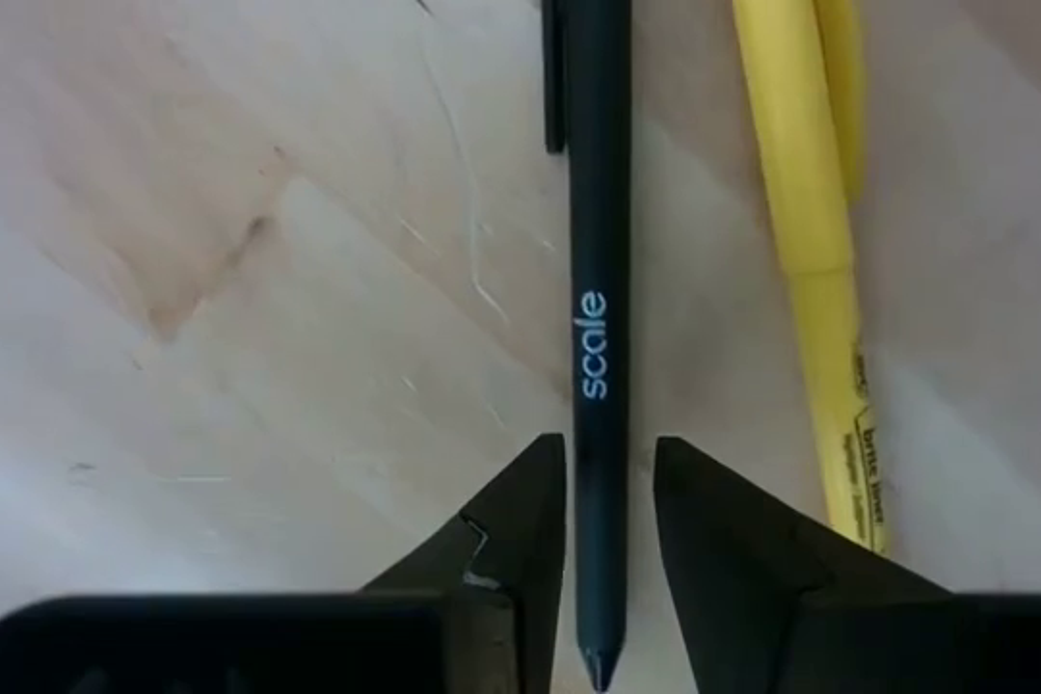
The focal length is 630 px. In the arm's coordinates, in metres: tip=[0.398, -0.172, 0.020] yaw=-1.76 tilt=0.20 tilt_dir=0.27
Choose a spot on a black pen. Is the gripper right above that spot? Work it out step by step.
Black pen: pixel (588, 99)
Spot straight below the gripper: (610, 458)
Offset right in the picture ≈ -0.004 m
Offset up in the picture ≈ 0.059 m
Picture right, in the arm's axes = (cos(yaw), sin(yaw)) = (cos(-1.76), sin(-1.76)) = (-0.188, -0.982)
Picture up, in the arm's axes = (-sin(yaw), cos(yaw)) = (0.982, -0.188)
Move = offset right × picture right + offset up × picture up = -0.004 × (-0.188, -0.982) + 0.059 × (0.982, -0.188) = (0.059, -0.007) m
Goal = tip + move = (0.398, -0.172) + (0.059, -0.007) = (0.457, -0.179) m
Distance to move = √(0.059² + (-0.007)²) = 0.059 m
Lined up (within 0.02 m)? 0.059 ≥ 0.02, so no
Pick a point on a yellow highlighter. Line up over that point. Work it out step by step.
Yellow highlighter: pixel (799, 31)
Spot straight below the gripper: (610, 458)
Offset right in the picture ≈ 0.028 m
Offset up in the picture ≈ 0.068 m
Picture right, in the arm's axes = (cos(yaw), sin(yaw)) = (cos(-1.76), sin(-1.76)) = (-0.188, -0.982)
Picture up, in the arm's axes = (-sin(yaw), cos(yaw)) = (0.982, -0.188)
Move = offset right × picture right + offset up × picture up = 0.028 × (-0.188, -0.982) + 0.068 × (0.982, -0.188) = (0.062, -0.040) m
Goal = tip + move = (0.398, -0.172) + (0.062, -0.040) = (0.460, -0.212) m
Distance to move = √(0.062² + (-0.040)²) = 0.074 m
Already lined up (within 0.02 m)? 0.074 ≥ 0.02, so no
